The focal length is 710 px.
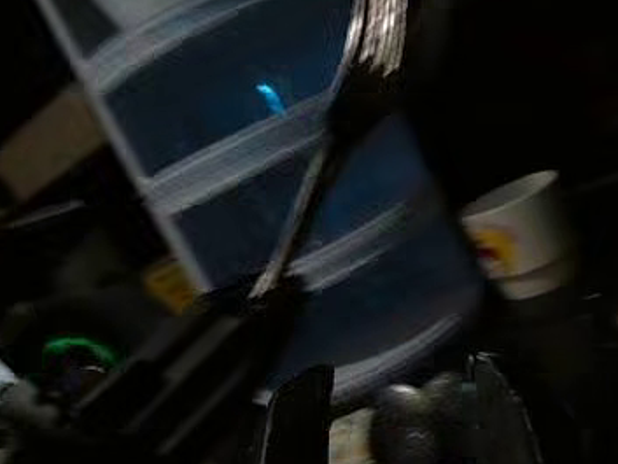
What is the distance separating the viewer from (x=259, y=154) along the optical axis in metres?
0.521

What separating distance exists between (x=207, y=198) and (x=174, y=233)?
0.037 m

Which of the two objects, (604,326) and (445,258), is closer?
(604,326)

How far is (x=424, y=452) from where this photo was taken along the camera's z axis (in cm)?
34.9

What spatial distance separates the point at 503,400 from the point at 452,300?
1.606 feet

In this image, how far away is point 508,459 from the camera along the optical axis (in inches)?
3.38

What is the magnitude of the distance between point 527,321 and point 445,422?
199 millimetres

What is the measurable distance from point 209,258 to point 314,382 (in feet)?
1.425

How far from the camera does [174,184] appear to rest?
51.7cm

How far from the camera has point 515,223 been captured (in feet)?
1.796

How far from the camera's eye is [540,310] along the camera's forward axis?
0.531m

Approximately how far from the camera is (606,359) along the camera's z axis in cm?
41.0

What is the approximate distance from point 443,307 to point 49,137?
590 millimetres

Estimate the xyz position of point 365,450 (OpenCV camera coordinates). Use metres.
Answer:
(0.030, 0.120, 0.382)

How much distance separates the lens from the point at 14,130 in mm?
955

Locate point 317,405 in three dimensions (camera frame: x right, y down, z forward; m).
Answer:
(0.001, 0.023, 0.094)

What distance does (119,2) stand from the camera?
1.757ft

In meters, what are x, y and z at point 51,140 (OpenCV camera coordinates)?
(-0.325, -0.116, 0.918)
